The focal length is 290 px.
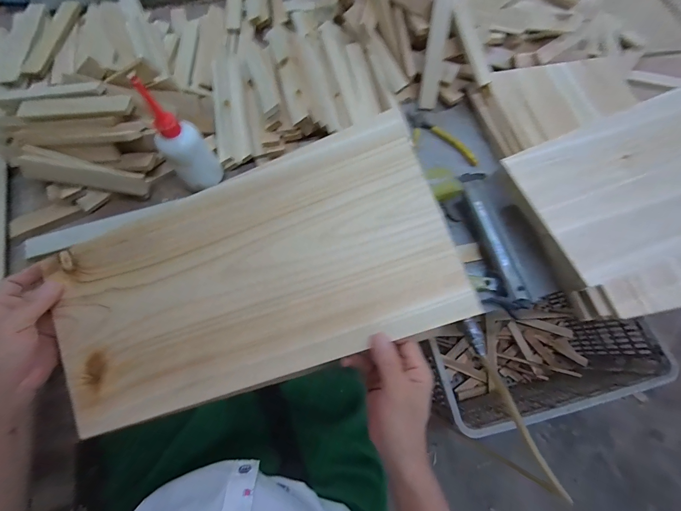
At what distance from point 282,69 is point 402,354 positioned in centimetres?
45.5

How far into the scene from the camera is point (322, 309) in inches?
11.82

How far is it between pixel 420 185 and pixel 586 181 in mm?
269

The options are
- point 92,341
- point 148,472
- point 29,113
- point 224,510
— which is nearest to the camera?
point 224,510

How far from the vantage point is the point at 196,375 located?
0.983ft

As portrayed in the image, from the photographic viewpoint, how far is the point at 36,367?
0.941 feet

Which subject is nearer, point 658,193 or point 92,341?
point 92,341

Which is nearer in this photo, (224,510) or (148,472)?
(224,510)

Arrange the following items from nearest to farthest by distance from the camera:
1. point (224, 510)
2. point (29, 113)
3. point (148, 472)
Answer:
1. point (224, 510)
2. point (148, 472)
3. point (29, 113)

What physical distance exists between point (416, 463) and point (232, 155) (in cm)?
46.1

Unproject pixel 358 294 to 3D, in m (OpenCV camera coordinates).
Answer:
(0.019, 0.041, 0.300)

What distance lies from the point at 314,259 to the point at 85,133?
0.38 meters

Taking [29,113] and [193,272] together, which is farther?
[29,113]

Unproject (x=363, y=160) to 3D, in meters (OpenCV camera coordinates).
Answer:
(0.026, -0.105, 0.314)

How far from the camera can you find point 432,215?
303 millimetres

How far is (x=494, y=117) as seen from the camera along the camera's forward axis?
0.49 m

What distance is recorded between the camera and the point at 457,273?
11.70 inches

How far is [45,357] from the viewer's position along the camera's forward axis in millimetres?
295

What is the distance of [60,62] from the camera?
1.581 feet

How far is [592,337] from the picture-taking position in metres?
0.94

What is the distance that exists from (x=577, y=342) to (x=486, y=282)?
0.91 metres

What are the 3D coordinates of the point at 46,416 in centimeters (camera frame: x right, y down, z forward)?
(-33.9, 18.6, 33.0)

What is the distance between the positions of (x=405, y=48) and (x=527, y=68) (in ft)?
0.69
